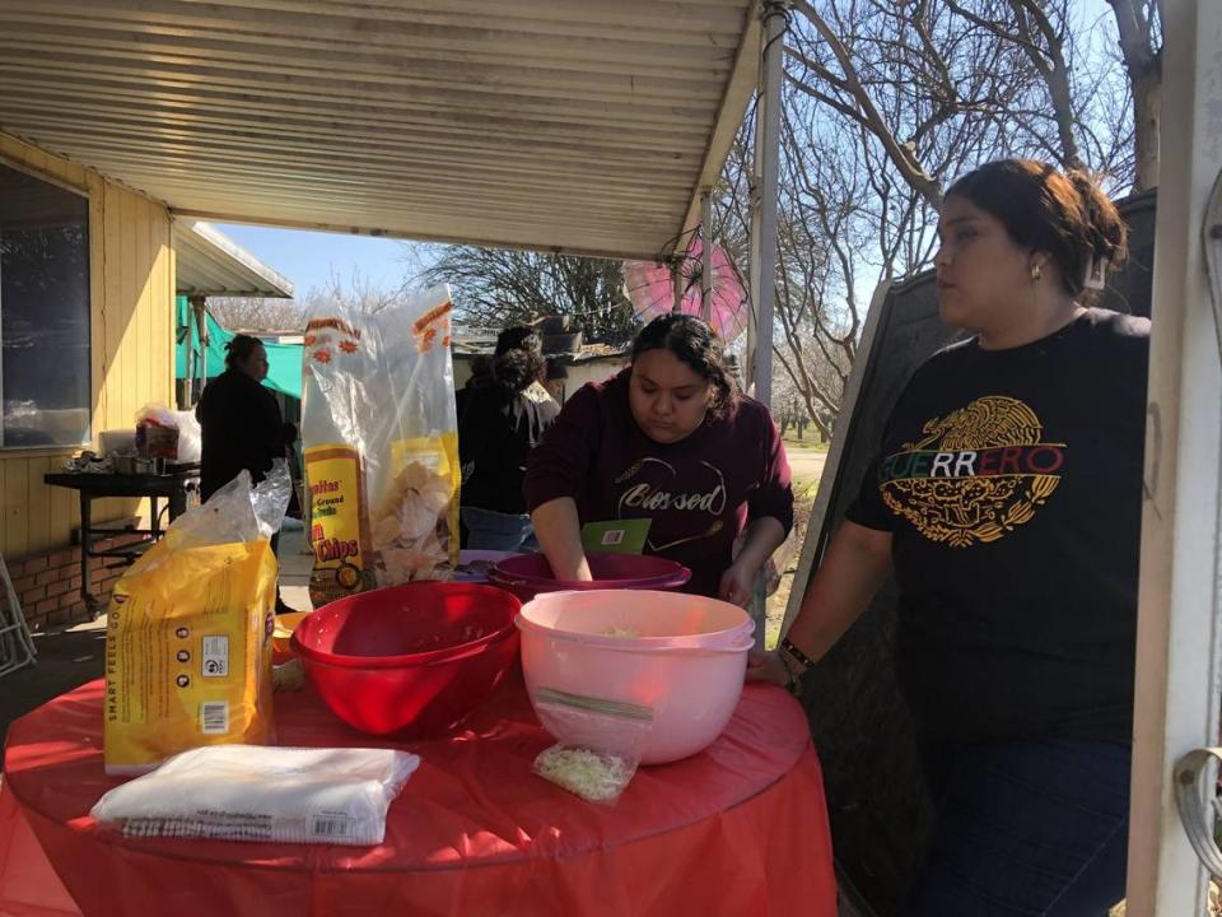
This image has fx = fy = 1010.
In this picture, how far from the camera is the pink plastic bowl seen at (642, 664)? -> Its depth is about 129.1 cm.
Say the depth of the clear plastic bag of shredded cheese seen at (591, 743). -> It's 133.6 cm away.
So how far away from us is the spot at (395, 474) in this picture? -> Depth: 182.8 cm.
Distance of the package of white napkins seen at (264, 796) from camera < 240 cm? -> yes
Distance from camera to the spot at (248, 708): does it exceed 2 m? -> no
